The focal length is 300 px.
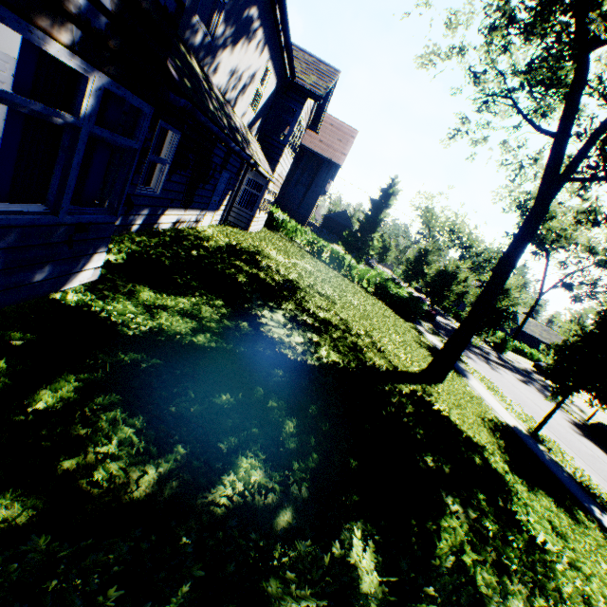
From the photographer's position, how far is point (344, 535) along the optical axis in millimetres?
2725

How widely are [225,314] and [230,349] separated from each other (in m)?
1.19

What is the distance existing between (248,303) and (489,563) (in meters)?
6.04

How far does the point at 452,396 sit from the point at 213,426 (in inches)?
414

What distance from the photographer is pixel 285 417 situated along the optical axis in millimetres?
4082

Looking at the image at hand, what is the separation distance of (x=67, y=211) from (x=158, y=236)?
4.39 metres

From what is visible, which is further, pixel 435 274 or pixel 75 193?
pixel 435 274

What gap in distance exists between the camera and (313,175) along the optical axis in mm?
26234

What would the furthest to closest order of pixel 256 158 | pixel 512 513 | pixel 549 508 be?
pixel 256 158 → pixel 549 508 → pixel 512 513

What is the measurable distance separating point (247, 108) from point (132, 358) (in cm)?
998

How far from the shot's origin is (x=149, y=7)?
3.16 metres

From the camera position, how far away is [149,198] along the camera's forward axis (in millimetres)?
7199

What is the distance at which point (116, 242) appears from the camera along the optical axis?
620cm

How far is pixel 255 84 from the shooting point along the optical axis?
10.1 meters

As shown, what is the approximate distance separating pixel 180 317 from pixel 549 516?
933 cm

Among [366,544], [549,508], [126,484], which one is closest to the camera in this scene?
[126,484]

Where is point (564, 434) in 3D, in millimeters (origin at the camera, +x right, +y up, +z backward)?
(13842, -6959, -16078)

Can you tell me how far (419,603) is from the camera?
100 inches

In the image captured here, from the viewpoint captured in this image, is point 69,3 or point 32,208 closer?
point 69,3

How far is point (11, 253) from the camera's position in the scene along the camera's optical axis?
3.00 metres

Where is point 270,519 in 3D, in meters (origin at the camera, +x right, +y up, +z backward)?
(-0.31, -2.03, -2.86)

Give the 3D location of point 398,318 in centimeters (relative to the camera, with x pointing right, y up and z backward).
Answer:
(683, -105, -2173)

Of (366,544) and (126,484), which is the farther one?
(366,544)
